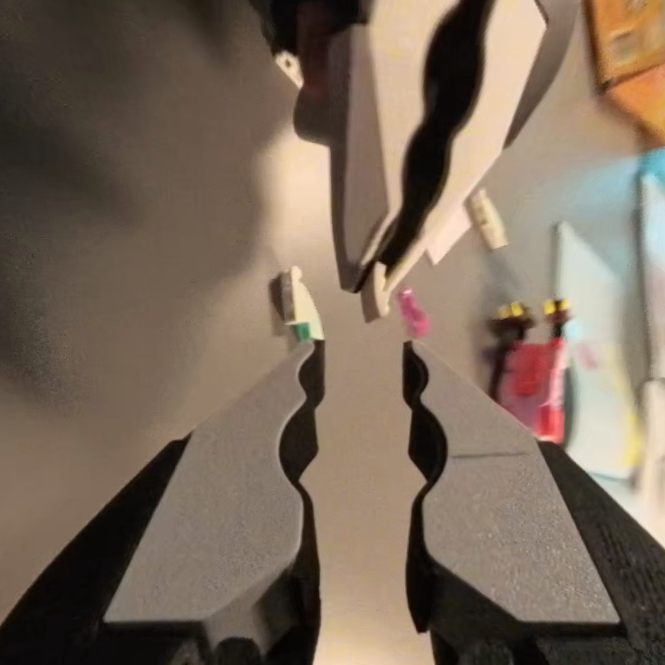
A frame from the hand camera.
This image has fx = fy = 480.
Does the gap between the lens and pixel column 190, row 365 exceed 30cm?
No
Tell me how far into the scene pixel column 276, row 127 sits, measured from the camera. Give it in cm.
22.0cm
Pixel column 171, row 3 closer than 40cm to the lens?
Yes
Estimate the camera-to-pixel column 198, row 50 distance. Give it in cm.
20.2cm
